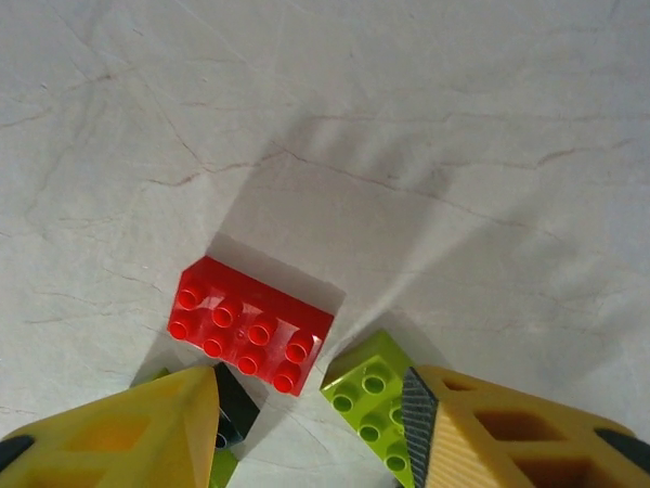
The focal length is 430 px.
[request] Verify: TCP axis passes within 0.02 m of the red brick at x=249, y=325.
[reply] no
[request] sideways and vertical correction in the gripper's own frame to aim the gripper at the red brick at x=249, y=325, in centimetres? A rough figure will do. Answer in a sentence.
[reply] The gripper should go 2 cm to the left and 4 cm down.
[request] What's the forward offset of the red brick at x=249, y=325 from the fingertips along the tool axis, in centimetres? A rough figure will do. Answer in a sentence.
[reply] To be level with the red brick at x=249, y=325, the gripper must still advance 7 cm.
